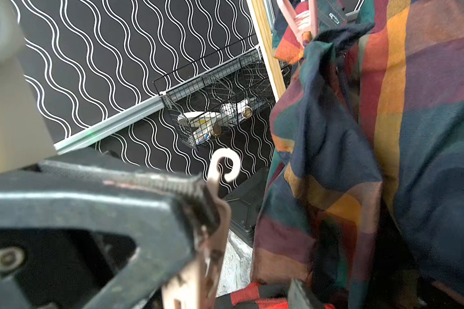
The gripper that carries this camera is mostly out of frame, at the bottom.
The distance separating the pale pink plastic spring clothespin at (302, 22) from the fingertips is 21 cm.
